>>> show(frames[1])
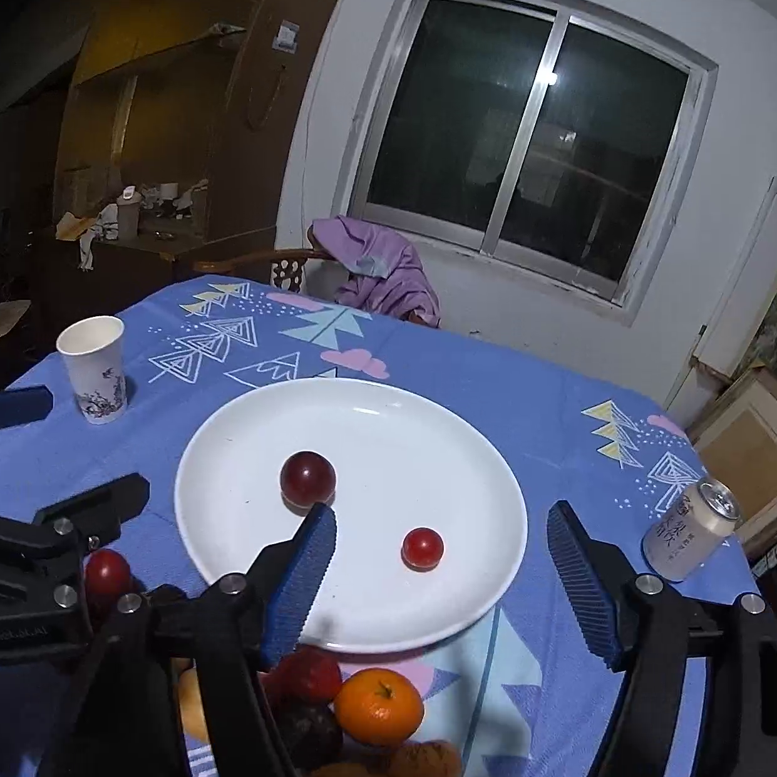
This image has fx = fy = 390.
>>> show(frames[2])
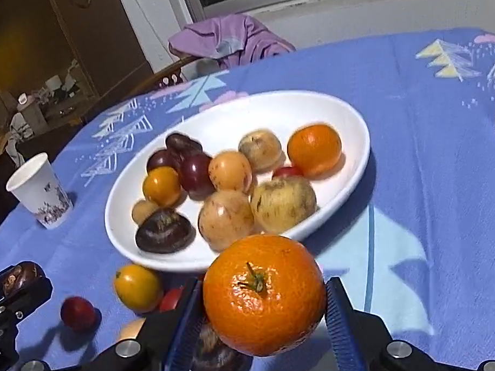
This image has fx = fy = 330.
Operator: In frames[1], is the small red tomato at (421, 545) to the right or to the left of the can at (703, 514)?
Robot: left
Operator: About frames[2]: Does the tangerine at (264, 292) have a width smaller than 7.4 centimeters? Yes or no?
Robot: yes
